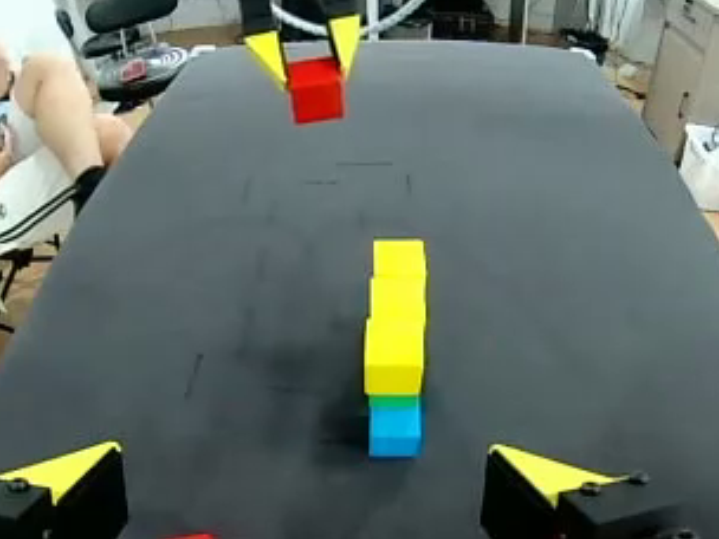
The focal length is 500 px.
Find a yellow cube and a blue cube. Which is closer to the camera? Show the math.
Yellow cube: pixel (391, 341), depth ≈ 25.4 cm
Blue cube: pixel (391, 414), depth ≈ 28.4 cm
Depths: 25.4 < 28.4
Answer: yellow cube
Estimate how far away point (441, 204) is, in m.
0.460
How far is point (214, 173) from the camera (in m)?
0.531
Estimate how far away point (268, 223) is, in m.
0.465
